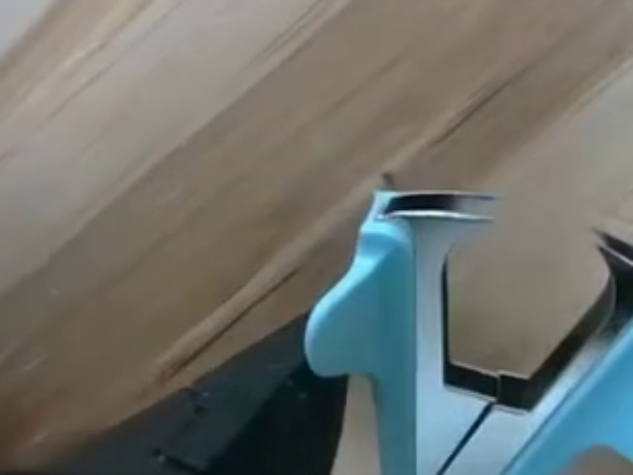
For the log: distance between the surface at 584,174 and the surface at 50,176? Tell me briefly. I get 9 cm.
Give the depth of the surface at 54,124 relative to the camera. Tell me briefly. About 12 cm.
Distance of the surface at 584,174 from the lens? Tell me briefly. Close to 10 cm.
Is the surface at 50,176 less than 9 cm from the camera? (yes/no) No.
